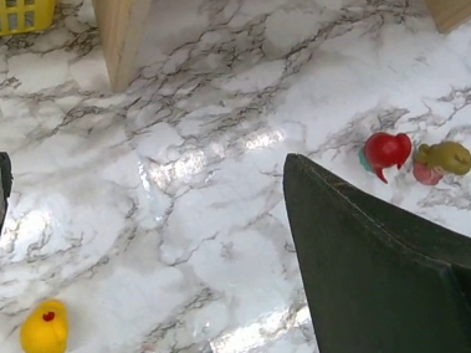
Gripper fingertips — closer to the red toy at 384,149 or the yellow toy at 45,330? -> the yellow toy
